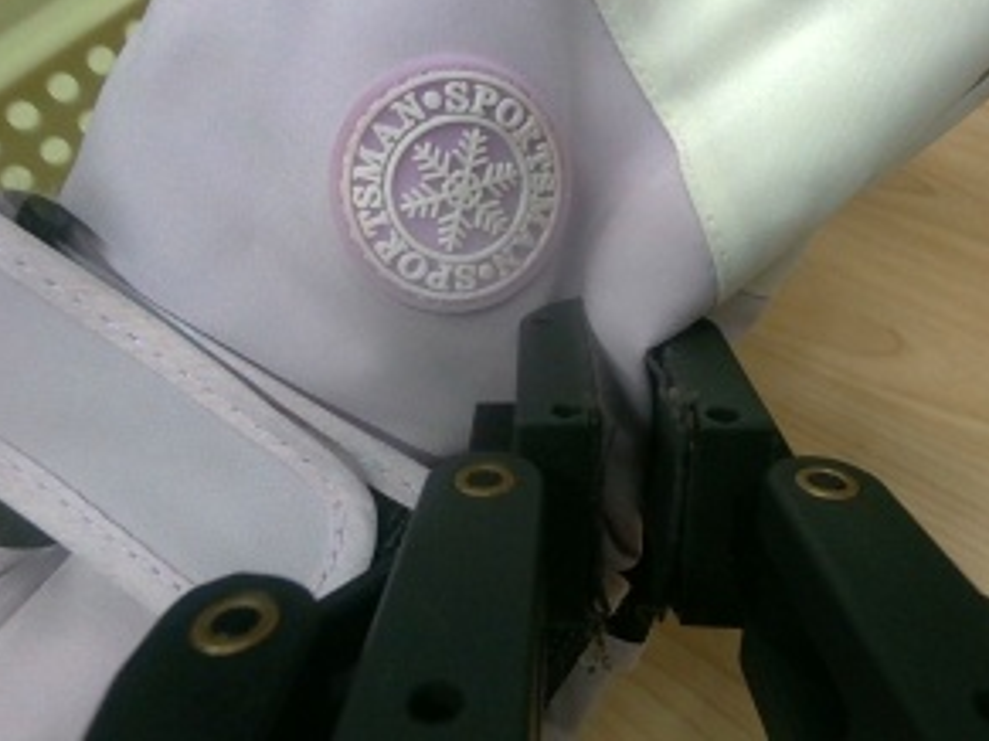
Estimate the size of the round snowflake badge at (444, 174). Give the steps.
Physical size ≈ 2.7 cm
Endpoints: (388, 95), (518, 277)
Size in the image = √((518 − 388)² + (277 − 95)²) = 224 px
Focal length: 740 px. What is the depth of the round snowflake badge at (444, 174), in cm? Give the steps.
Distance from the camera = focal length × physical size / size in the image = 740 × 2.7 / 224 = 8.9 cm
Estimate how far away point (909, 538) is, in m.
0.062
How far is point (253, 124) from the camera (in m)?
0.089
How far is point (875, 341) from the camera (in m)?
0.226
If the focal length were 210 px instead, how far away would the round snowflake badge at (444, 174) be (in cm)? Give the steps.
Distance from the camera = focal length × physical size / size in the image = 210 × 2.7 / 224 = 2.5 cm
